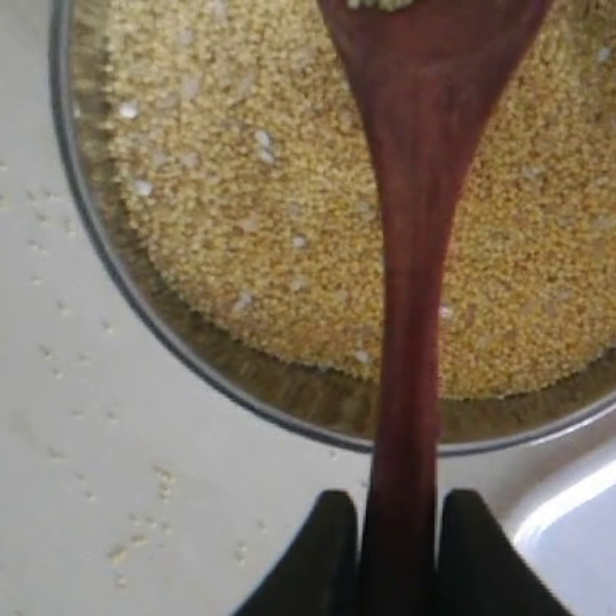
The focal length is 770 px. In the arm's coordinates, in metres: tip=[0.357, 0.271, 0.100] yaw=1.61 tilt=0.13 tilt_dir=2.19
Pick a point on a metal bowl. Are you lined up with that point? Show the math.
Metal bowl: at (330, 407)
Spot straight below the gripper: (397, 546)
Gap right in the picture ≈ -0.010 m
Gap up in the picture ≈ 0.005 m
Picture right, in the arm's axes = (cos(yaw), sin(yaw)) = (cos(1.61), sin(1.61)) = (-0.039, 0.999)
Picture up, in the arm's axes = (-sin(yaw), cos(yaw)) = (-0.999, -0.039)
Move = gap right × picture right + gap up × picture up = -0.010 × (-0.039, 0.999) + 0.005 × (-0.999, -0.039) = (-0.005, -0.010) m
Target = tip + move = (0.357, 0.271) + (-0.005, -0.010) = (0.352, 0.261) m
Length of the move = √((-0.005)² + (-0.010)²) = 0.011 m
Lined up (within 0.02 m)? 0.011 < 0.02, so yes
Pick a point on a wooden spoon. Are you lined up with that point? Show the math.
Wooden spoon: at (430, 66)
Spot straight below the gripper: (397, 546)
Gap right in the picture ≈ 0.004 m
Gap up in the picture ≈ 0.071 m
Picture right, in the arm's axes = (cos(yaw), sin(yaw)) = (cos(1.61), sin(1.61)) = (-0.039, 0.999)
Picture up, in the arm's axes = (-sin(yaw), cos(yaw)) = (-0.999, -0.039)
Move = gap right × picture right + gap up × picture up = 0.004 × (-0.039, 0.999) + 0.071 × (-0.999, -0.039) = (-0.071, 0.001) m
Target = tip + move = (0.357, 0.271) + (-0.071, 0.001) = (0.286, 0.272) m
Length of the move = √((-0.071)² + 0.001²) = 0.071 m
Lined up (within 0.02 m)? 0.071 ≥ 0.02, so no
